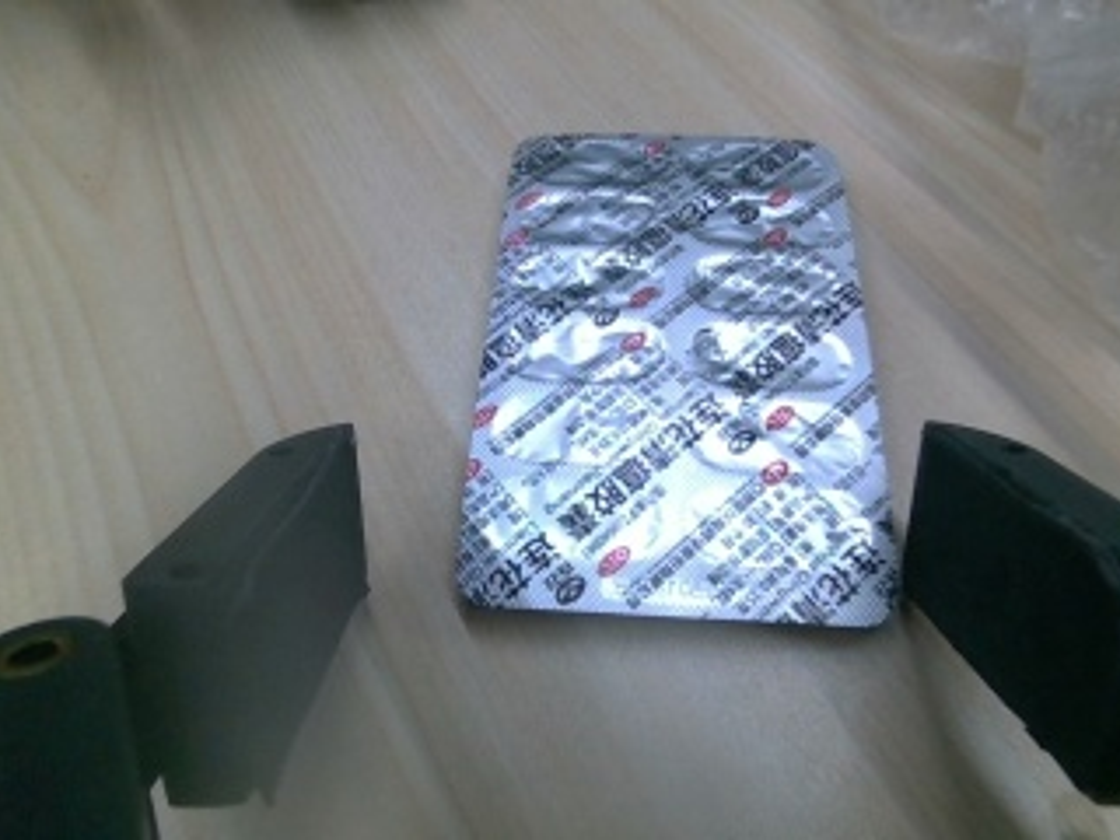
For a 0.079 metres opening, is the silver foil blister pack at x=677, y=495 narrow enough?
Yes.
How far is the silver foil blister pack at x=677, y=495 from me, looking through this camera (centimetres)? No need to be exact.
11
